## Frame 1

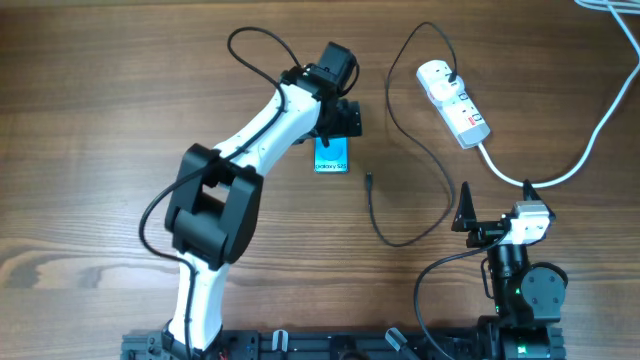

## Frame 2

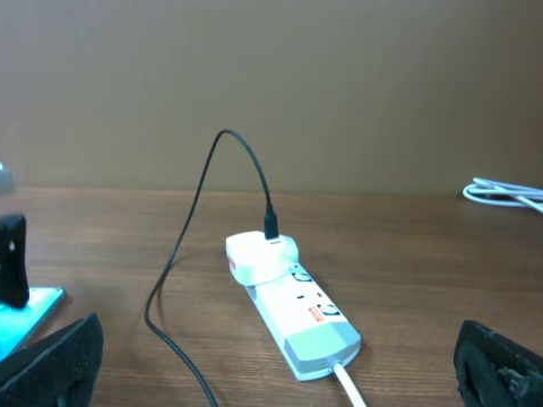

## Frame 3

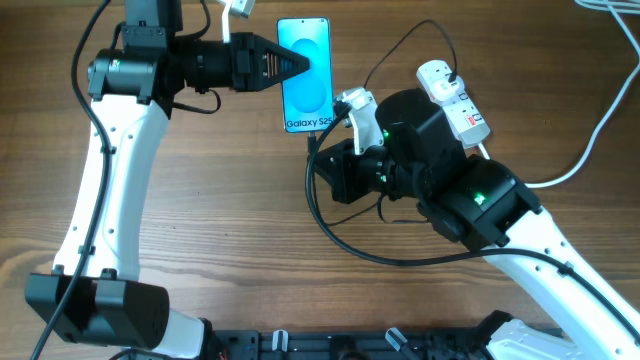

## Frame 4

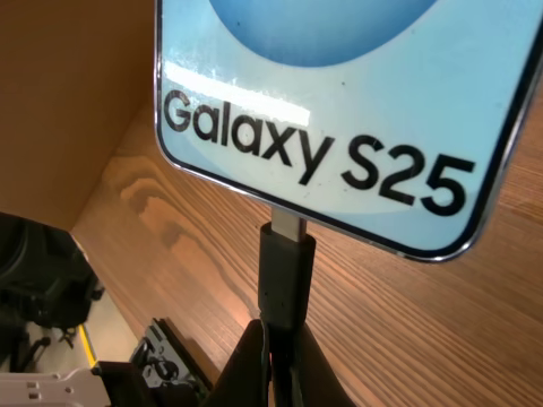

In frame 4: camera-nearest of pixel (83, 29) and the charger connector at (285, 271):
the charger connector at (285, 271)
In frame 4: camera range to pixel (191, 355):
0.50 m
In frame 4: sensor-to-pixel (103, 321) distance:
2.11 m
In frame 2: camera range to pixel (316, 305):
0.34 m
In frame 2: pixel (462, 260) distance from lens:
0.46 m
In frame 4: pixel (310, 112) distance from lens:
0.06 m
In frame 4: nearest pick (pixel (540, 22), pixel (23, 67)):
pixel (540, 22)
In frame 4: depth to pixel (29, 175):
0.73 m
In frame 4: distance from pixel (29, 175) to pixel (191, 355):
0.50 m
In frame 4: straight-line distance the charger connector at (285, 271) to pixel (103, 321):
2.33 m
